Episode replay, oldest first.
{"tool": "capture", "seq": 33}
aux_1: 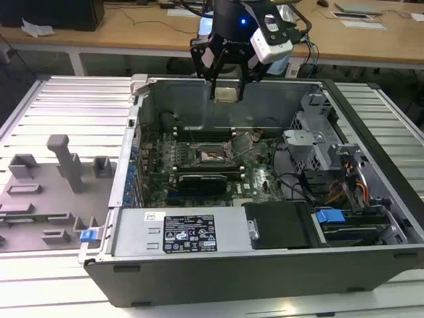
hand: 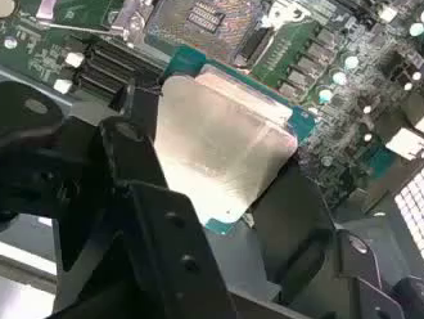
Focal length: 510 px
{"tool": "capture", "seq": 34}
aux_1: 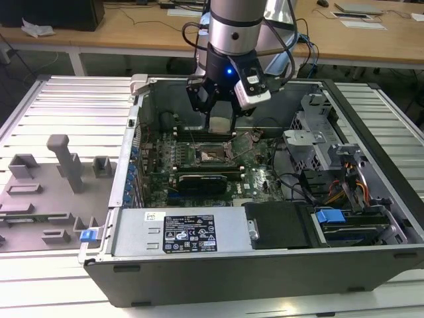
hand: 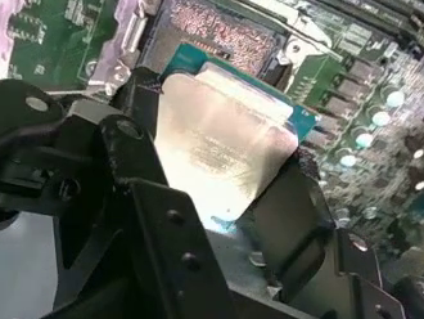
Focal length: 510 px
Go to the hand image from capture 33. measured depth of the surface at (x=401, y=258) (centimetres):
31.3
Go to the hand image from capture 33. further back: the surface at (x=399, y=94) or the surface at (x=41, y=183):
surface at (x=399, y=94)
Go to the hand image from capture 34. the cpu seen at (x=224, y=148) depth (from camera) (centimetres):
14.7
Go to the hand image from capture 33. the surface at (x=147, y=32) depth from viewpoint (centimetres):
30.8
